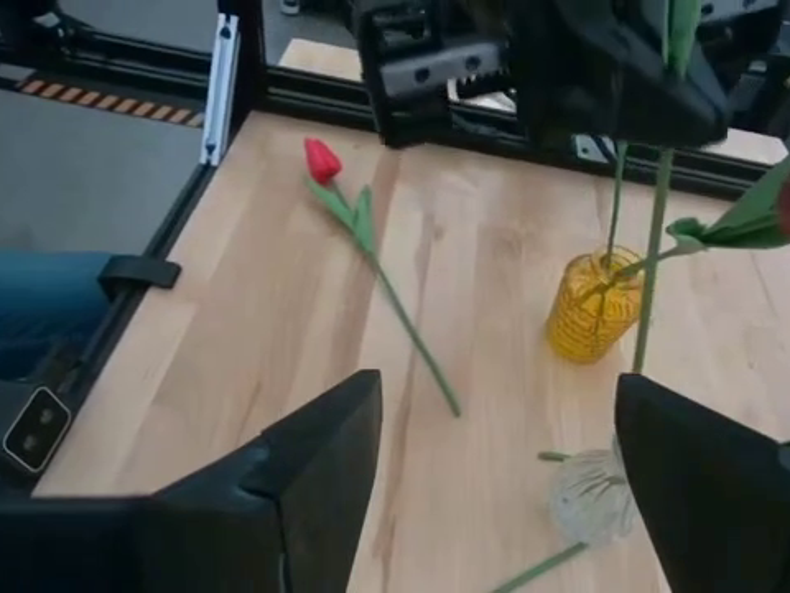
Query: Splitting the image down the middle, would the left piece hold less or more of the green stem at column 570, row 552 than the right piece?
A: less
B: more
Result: A
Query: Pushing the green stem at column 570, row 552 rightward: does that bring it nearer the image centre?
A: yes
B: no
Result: B
